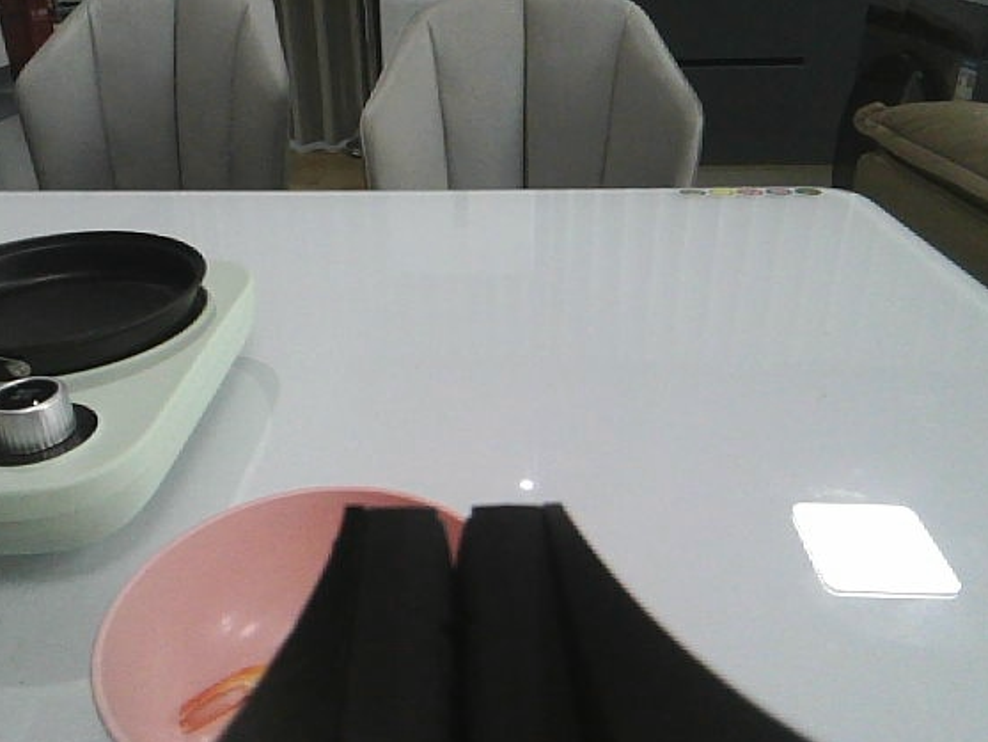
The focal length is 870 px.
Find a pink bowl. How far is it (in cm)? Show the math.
Location: (213, 604)
Edge pixels: (103, 723), (380, 490)
Size in the image = sqrt((380 - 103)**2 + (723 - 490)**2) = 362 px
Real size ~ 12.6 cm
Distance = focal length * real size / size in the image = 870 * 12.6 / 362 = 30.3 cm
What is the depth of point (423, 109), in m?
1.27
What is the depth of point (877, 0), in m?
2.05
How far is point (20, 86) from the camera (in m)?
1.50
